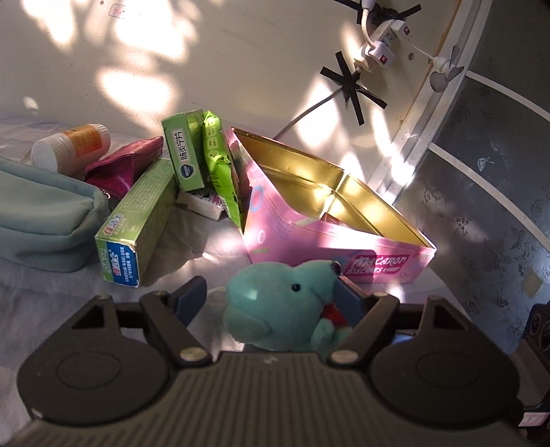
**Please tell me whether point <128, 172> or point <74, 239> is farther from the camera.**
point <128, 172>

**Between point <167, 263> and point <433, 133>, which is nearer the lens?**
point <167, 263>

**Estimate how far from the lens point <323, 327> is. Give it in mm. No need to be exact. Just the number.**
136

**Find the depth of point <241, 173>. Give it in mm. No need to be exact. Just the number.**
311

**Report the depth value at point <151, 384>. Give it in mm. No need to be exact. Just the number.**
46

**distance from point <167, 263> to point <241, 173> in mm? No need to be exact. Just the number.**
156

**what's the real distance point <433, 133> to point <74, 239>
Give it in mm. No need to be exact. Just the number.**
803

